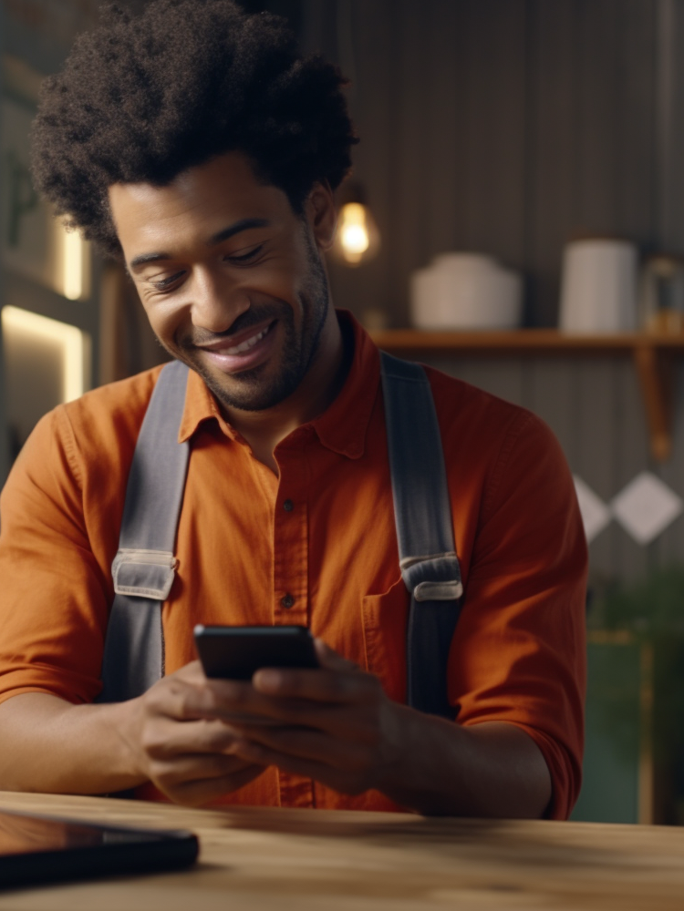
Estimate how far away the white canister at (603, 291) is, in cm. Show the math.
Edges: (598, 238), (598, 332)
Real size ≈ 28.3 cm
Size in the image = 332 - 238 = 94 px
Focal length ≈ 1290 px
Distance = focal length × real size / size in the image = 1290 × 28.3 / 94 = 388.4 cm
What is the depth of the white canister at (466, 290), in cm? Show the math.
Edges: (410, 290), (523, 290)
Real size ≈ 34.5 cm
Size in the image = 523 - 410 = 113 px
Distance = focal length × real size / size in the image = 1290 × 34.5 / 113 = 393.8 cm
